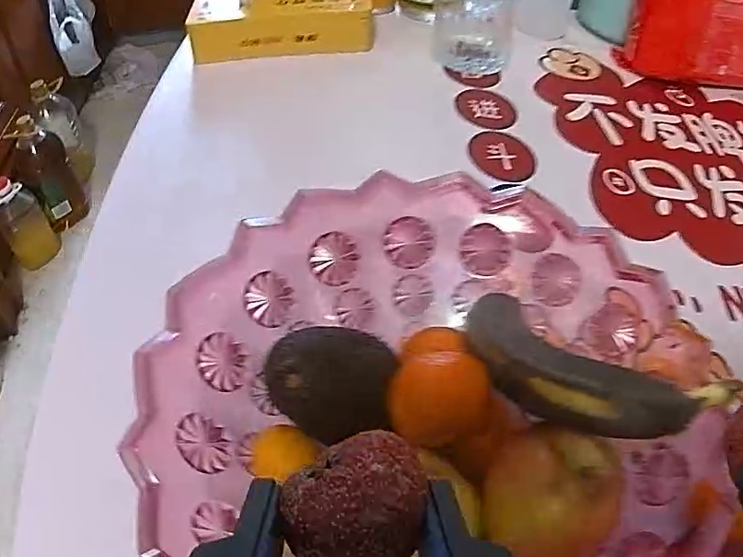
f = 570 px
Of the orange @ (438, 397) and the yellow box @ (260, 18), the smaller one in real life is the orange.
the yellow box @ (260, 18) is the destination; in depth from the camera, the orange @ (438, 397) goes farther
Given the location of the orange @ (438, 397), the move that brings the pink-red patterned tray @ (392, 256) there in camera terms is 1.0cm right, 7.1cm down and 8.8cm back.
The vertical direction in the picture that takes the orange @ (438, 397) to the yellow box @ (260, 18) is up.
The horizontal direction the yellow box @ (260, 18) must move in the image to reach the pink-red patterned tray @ (392, 256) is right.
